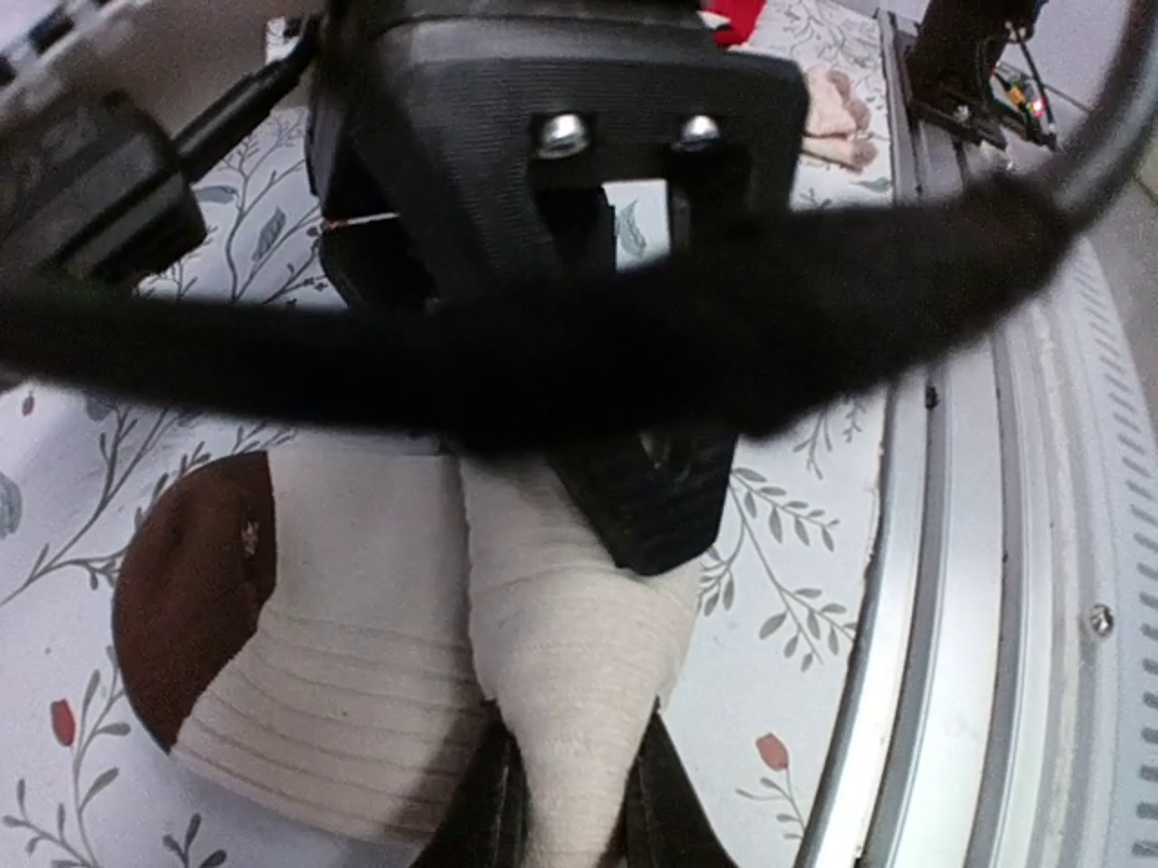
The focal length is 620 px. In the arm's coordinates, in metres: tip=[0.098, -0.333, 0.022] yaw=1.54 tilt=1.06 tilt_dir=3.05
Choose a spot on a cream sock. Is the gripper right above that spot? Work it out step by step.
Cream sock: at (581, 642)
Spot straight below the gripper: (564, 747)
Gap right in the picture ≈ -0.001 m
Gap up in the picture ≈ 0.012 m
Picture right, in the arm's axes = (cos(yaw), sin(yaw)) = (cos(1.54), sin(1.54)) = (0.031, 1.000)
Picture up, in the arm's axes = (-sin(yaw), cos(yaw)) = (-1.000, 0.031)
Move = gap right × picture right + gap up × picture up = -0.001 × (0.031, 1.000) + 0.012 × (-1.000, 0.031) = (-0.012, -0.001) m
Target = tip + move = (0.098, -0.333) + (-0.012, -0.001) = (0.086, -0.334) m
Distance to move = √((-0.012)² + (-0.001)²) = 0.012 m
Lined up (within 0.02 m)? 0.012 < 0.02, so yes
